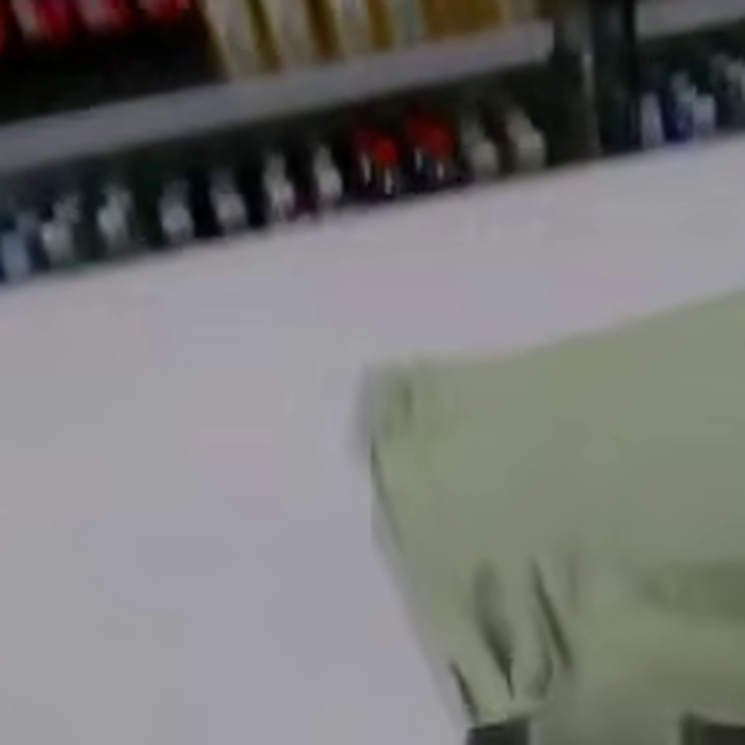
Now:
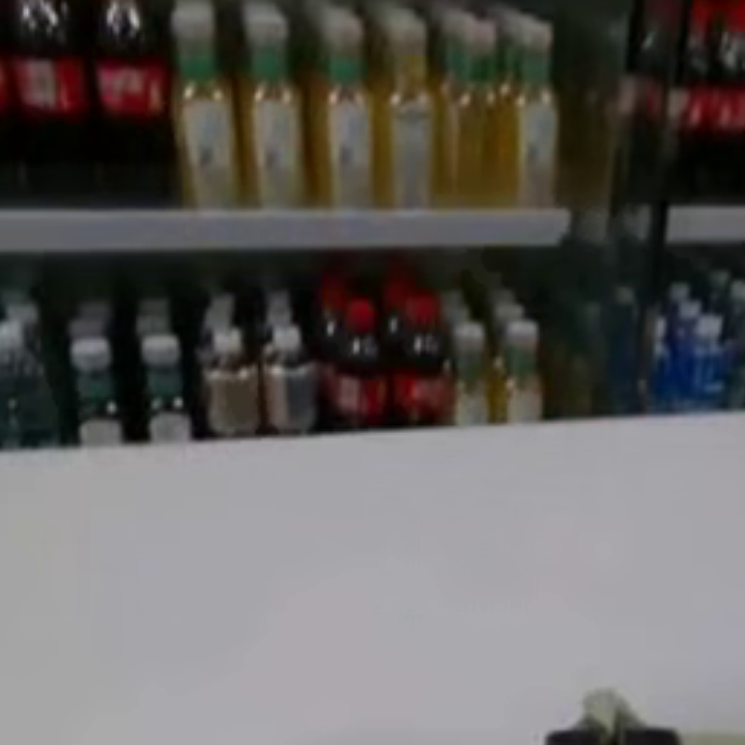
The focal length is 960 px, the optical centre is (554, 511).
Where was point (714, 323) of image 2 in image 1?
[708, 105]
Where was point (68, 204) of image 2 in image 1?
[134, 100]
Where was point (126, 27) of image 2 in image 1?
out of view
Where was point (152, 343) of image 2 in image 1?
[224, 206]
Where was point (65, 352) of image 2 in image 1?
[157, 224]
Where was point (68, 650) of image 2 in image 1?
[151, 358]
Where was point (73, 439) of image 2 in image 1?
hidden
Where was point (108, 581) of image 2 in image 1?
[170, 324]
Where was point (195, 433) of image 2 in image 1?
hidden
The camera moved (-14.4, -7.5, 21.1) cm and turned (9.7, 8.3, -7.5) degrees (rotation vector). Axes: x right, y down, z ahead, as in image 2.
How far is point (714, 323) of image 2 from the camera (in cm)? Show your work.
In image 1: (708, 105)
Lens distortion: small
Corrected for the turn = (708, 105) rotated by (-9.7, -8.3, 7.5) degrees = (601, 303)
Parallax in x = 601 − 714 = -113 px
Pixels from centre = 601 − 554 = 47 px
Depth = (focal length × move right − pixels from centre × move ahead) / parallax = (960 × (-14.4) − 47 × 21.1) / (-113) = (-13824 − 991.7) / (-113) = -14815.7 / (-113) = 131.1 cm
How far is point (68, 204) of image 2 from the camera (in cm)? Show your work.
In image 1: (134, 100)
Lens distortion: small
Corrected for the turn = (134, 100) rotated by (-9.7, -8.3, 7.5) degrees = (39, 199)
Parallax in x = 39 − 68 = -29 px
Pixels from centre = 39 − 554 = -515 px
Depth = (focal length × move right − pixels from centre × move ahead) / parallax = (960 × (-14.4) − (-515) × 21.1) / (-29) = (-13824 − (-10866.5)) / (-29) = -2957.5 / (-29) = 102.0 cm
